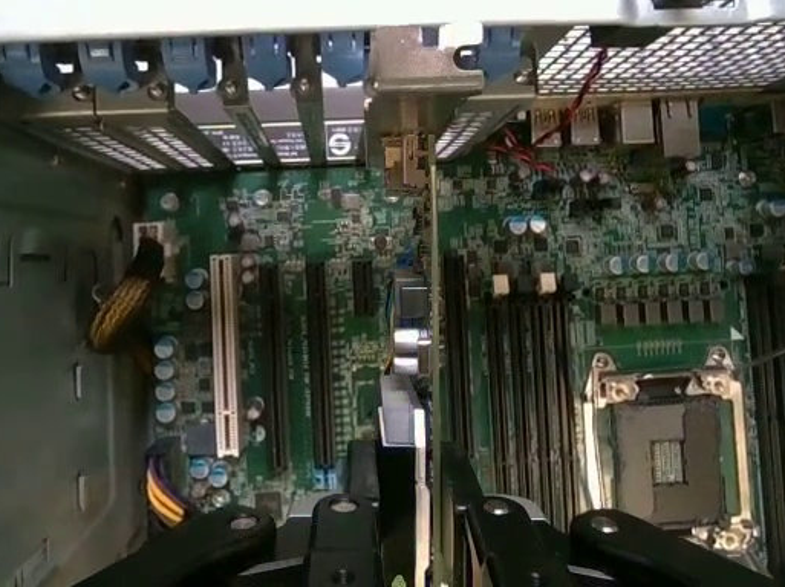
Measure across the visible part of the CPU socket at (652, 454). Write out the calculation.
Actual size: about 7.8 cm
Edge pixels: (585, 459), (749, 449)
Apparent size = sqrt((749 - 585)^2 + (459 - 449)^2) = 164 px
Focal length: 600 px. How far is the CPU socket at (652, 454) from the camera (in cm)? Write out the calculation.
Distance = focal length * actual size / apparent size = 600 * 7.8 / 164 = 28.5 cm
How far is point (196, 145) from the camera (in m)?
0.22
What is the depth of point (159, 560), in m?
0.08
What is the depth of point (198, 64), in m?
0.15
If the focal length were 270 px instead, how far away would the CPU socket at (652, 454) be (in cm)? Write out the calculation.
Distance = focal length * actual size / apparent size = 270 * 7.8 / 164 = 12.8 cm
